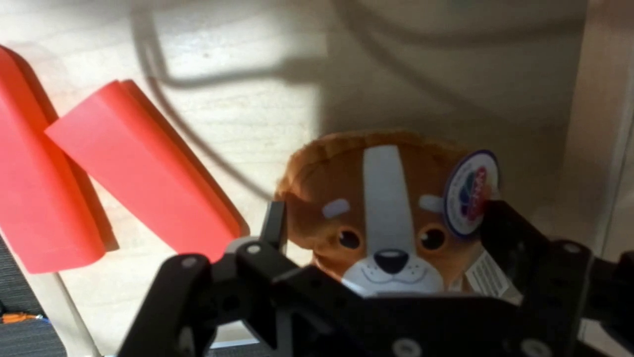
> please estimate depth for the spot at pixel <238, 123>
The depth of the spot at pixel <238, 123> is 7.5 in.
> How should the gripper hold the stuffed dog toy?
Gently, around its soft sides
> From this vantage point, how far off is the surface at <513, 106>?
In camera coordinates, the surface at <513, 106> has a depth of 7.6 in.
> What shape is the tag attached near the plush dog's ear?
The tag is round, like a flat disc.
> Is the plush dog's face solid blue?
No, it's brown and white
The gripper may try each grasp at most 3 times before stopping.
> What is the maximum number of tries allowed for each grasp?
3 tries
